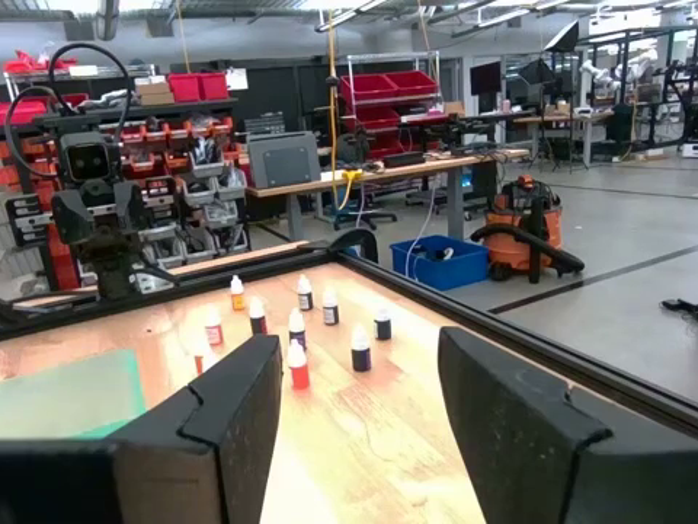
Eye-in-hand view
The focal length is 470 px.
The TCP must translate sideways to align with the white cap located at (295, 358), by 3.1 cm left.
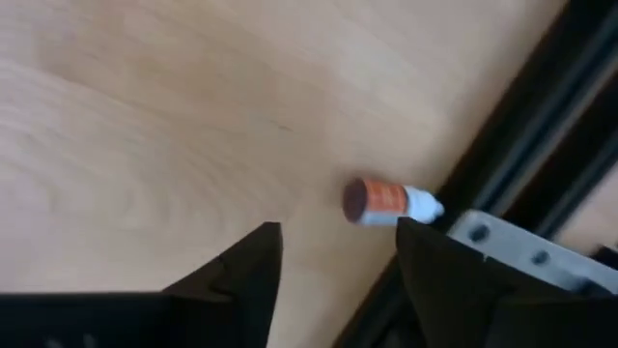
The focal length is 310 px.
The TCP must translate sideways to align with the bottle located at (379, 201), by 1.5 cm right.
